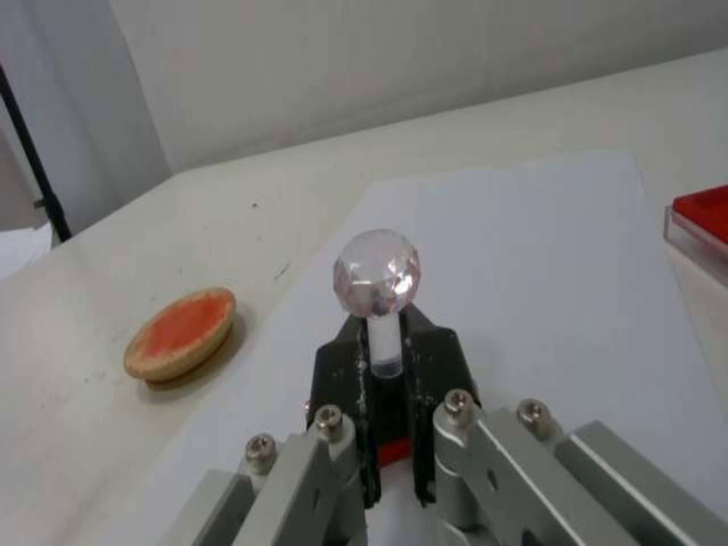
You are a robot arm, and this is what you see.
How far from the camera would you say the spot at (355, 473) is? (Unit: millimetres) 90 mm
Please determine whether the spot at (563, 46) is closer to the camera than the spot at (314, 522). Write 1 for yes and 0 for no. 0
For this image, determine the depth of the spot at (456, 452). (Unit: millimetres) 83 mm
If you stretched a string from the spot at (563, 46) straight to the spot at (456, 452), how long would it be? (Unit: millimetres) 495 mm
How far is it from the spot at (442, 405) over to the spot at (355, 473)? (Unit: millimetres) 25 mm
What distance separates the spot at (238, 486) from the spot at (353, 417)? (Unit: millimetres) 29 mm
